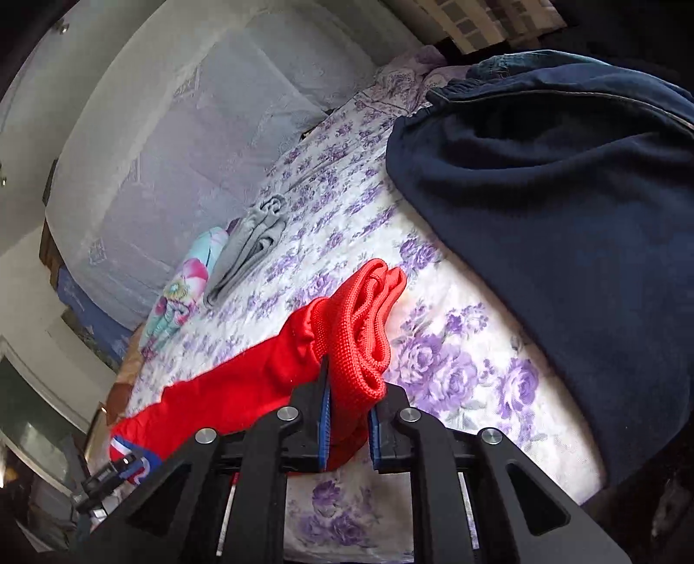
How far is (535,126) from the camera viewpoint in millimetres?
132

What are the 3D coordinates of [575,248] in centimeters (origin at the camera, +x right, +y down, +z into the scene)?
(10.5, -2.2, 8.8)

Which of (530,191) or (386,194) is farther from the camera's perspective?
(386,194)

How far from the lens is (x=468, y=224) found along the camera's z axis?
149 millimetres

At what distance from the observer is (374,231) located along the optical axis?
25.0 centimetres

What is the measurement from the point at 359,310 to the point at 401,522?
0.322 feet

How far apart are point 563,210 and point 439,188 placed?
10.0 centimetres

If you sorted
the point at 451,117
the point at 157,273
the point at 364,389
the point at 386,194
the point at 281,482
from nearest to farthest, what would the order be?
the point at 281,482 < the point at 364,389 < the point at 451,117 < the point at 386,194 < the point at 157,273

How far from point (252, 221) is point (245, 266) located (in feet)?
0.30

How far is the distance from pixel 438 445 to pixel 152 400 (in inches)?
24.14

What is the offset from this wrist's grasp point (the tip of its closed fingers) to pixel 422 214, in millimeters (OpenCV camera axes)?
(54, -97, 58)

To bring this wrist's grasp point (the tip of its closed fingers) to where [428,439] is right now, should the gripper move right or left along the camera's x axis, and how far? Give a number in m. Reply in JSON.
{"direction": "right", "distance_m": 0.021}

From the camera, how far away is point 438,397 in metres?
0.10

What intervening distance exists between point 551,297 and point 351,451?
0.370 ft

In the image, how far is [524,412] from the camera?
0.08 m

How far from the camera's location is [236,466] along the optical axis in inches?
2.47

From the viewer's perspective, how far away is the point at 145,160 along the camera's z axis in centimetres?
73.5

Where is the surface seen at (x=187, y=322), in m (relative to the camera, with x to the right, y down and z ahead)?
(-0.430, 0.070, 0.619)

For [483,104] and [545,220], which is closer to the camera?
[545,220]

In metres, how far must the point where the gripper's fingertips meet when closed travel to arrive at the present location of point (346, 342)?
0.04

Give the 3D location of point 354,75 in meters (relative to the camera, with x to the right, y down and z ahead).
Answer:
(0.019, -0.697, 0.632)

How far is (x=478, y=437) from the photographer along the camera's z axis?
0.07 metres

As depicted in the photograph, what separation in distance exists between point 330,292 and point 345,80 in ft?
2.58

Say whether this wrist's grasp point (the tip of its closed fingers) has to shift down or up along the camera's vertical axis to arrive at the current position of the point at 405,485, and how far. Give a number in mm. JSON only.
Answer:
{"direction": "down", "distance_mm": 43}

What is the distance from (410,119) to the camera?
1.129ft

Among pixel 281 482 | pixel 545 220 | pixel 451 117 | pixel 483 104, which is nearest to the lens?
pixel 281 482

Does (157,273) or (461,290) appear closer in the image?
(461,290)
